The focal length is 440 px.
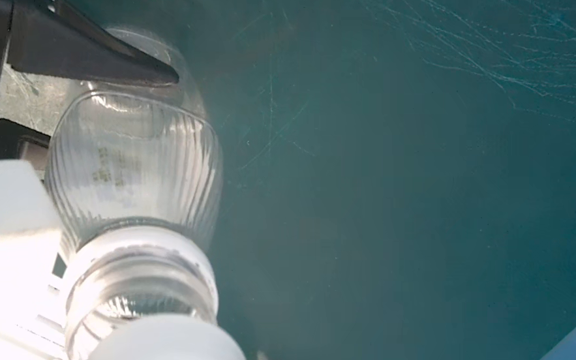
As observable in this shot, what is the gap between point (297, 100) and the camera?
0.33 m

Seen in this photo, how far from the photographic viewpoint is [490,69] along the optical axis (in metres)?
0.36

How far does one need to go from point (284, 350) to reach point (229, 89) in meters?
0.23

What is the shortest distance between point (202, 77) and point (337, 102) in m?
0.10

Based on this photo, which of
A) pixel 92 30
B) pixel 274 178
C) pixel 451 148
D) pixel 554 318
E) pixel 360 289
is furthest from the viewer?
pixel 554 318

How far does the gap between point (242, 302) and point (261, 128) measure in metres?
0.15

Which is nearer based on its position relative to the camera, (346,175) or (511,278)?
(346,175)

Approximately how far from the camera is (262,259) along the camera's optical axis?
1.223ft

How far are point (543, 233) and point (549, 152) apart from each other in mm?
70

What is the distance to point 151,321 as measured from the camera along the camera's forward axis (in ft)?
0.30

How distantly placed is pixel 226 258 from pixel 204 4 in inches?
7.33

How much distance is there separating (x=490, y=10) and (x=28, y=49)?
0.30 meters

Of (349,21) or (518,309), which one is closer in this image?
(349,21)

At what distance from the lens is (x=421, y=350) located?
0.46 metres

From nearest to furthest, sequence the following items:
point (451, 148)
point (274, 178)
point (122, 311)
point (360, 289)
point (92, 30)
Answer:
point (122, 311) → point (92, 30) → point (274, 178) → point (451, 148) → point (360, 289)

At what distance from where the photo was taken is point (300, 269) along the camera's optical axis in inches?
15.23

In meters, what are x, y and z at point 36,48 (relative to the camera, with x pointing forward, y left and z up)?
(0.148, 0.096, 0.048)

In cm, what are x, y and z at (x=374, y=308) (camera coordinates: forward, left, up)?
(42.7, -6.6, -10.1)

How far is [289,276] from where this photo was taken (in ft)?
1.27

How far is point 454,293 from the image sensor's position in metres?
0.44

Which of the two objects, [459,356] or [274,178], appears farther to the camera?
[459,356]

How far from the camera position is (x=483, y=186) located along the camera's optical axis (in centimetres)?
40.3

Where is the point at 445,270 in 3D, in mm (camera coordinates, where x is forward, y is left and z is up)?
(429, -121, -68)
